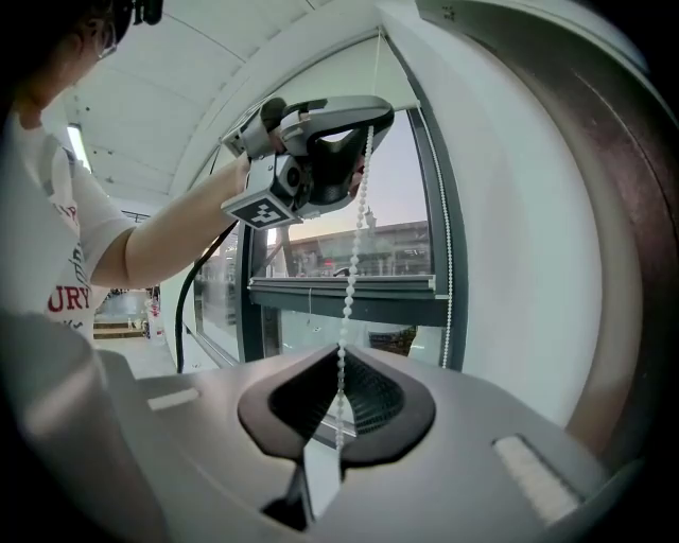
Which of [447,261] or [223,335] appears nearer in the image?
[447,261]

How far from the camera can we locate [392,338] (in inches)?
18.98

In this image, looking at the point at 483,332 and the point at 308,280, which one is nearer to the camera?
the point at 483,332

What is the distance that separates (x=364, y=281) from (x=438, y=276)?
0.644ft

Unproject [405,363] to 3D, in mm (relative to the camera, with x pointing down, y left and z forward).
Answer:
(51, -33, 76)

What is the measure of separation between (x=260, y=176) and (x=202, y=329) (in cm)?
225.5

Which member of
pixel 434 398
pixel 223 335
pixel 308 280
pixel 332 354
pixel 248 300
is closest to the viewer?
pixel 434 398

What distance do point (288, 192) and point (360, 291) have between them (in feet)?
1.16

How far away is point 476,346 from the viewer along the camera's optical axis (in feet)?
0.91

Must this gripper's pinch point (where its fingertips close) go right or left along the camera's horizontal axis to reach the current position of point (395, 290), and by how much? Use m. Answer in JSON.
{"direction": "right", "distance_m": 0.139}

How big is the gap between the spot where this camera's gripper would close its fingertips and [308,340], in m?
0.62

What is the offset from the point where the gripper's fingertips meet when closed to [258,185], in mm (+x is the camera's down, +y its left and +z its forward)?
(-122, 65, 9)

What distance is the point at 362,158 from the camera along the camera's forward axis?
0.461 feet

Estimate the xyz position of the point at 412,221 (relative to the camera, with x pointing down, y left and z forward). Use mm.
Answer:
(-131, -189, 417)

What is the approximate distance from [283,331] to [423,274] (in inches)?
26.14

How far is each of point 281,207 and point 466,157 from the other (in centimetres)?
44.9

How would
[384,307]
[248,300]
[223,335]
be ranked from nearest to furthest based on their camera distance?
1. [384,307]
2. [248,300]
3. [223,335]

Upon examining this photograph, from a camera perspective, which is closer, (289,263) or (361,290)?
(361,290)

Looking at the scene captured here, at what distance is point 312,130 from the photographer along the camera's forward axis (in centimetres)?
11.8

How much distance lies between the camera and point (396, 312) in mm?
405

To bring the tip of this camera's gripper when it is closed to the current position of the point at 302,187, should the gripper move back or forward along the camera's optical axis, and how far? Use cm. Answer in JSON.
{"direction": "forward", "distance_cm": 4.1}

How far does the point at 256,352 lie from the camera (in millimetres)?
719

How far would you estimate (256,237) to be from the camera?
717 millimetres

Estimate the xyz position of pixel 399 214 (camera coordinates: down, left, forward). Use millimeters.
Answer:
(-154, -159, 435)

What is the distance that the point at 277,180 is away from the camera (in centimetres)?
11.7

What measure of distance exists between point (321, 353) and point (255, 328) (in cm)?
81.8

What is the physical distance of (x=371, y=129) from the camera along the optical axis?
118 millimetres
